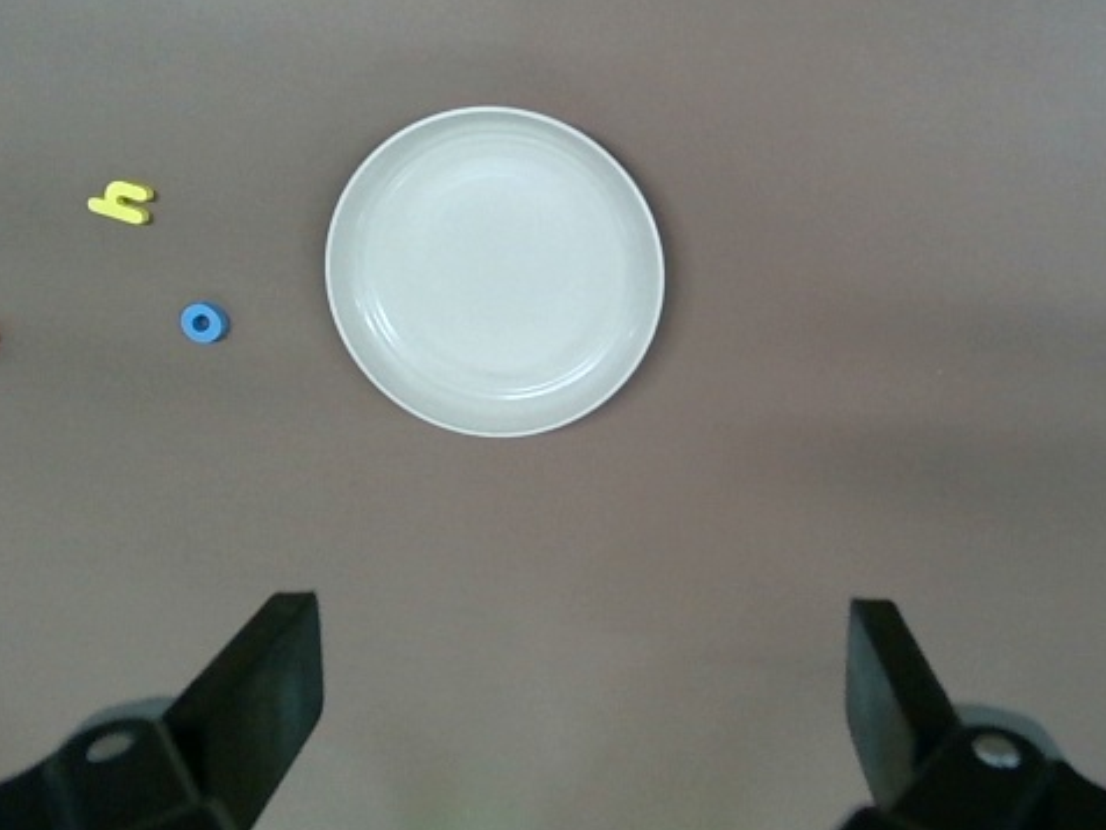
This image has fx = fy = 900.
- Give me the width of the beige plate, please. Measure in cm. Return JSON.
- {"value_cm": 20.0}
